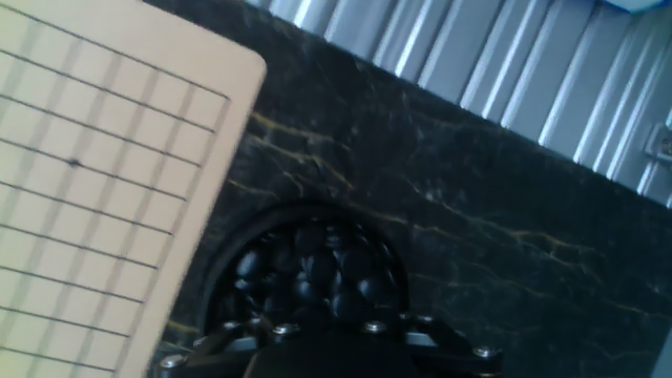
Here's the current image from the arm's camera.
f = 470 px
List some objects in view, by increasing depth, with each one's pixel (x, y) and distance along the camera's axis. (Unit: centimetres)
1. black go stone: [232, 307]; 27.5 cm
2. black go stone: [253, 265]; 27.9 cm
3. black go stone: [280, 233]; 27.9 cm
4. black go stone: [249, 287]; 28.1 cm
5. black go stone: [255, 302]; 28.1 cm
6. black go stone: [310, 237]; 28.7 cm
7. black go stone: [278, 300]; 28.8 cm
8. black go stone: [285, 259]; 28.8 cm
9. black go stone: [275, 280]; 29.0 cm
10. black go stone: [306, 292]; 29.3 cm
11. black go stone: [319, 268]; 29.4 cm
12. black go stone: [339, 235]; 29.5 cm
13. black round bowl: [352, 265]; 29.6 cm
14. black go stone: [356, 264]; 29.6 cm
15. black go stone: [338, 285]; 29.8 cm
16. black go stone: [349, 307]; 29.9 cm
17. black go stone: [376, 288]; 30.0 cm

